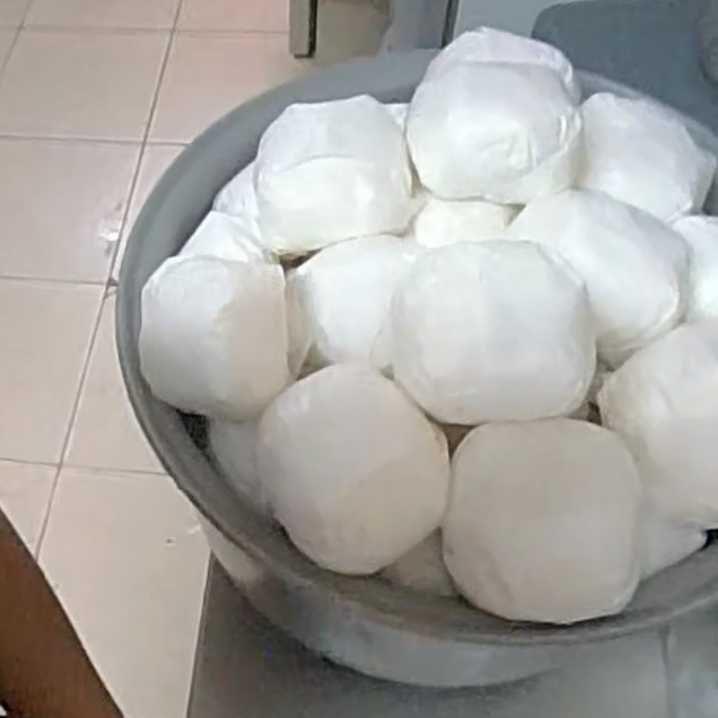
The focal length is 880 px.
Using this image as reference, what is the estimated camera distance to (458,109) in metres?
0.427

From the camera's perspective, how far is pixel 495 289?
369 millimetres

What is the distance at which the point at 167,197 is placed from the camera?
48.3 centimetres

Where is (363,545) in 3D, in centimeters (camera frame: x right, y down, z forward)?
(0.0, 7.6, 36.8)

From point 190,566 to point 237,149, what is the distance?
1058mm

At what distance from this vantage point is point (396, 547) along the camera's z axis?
36.8 centimetres

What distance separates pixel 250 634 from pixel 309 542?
0.725 ft

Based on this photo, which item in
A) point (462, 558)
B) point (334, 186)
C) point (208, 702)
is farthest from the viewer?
point (208, 702)

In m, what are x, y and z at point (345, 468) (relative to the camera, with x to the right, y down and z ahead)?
(-0.007, 0.045, 0.367)

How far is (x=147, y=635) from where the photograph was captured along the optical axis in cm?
143.0

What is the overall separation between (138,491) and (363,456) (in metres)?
1.098

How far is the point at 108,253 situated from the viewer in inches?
62.96

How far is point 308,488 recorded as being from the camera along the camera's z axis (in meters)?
0.372

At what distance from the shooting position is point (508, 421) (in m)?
0.382

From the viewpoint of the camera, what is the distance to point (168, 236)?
18.76 inches

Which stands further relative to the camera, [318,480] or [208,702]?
[208,702]

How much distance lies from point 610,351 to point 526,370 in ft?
0.262

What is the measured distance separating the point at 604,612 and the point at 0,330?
54.92 inches

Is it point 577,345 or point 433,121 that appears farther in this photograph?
point 433,121

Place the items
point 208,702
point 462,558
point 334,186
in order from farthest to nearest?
1. point 208,702
2. point 334,186
3. point 462,558

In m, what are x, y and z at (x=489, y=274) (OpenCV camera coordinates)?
(0.052, -0.035, 0.372)

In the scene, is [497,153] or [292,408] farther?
[497,153]

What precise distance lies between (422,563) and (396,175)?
0.603 ft
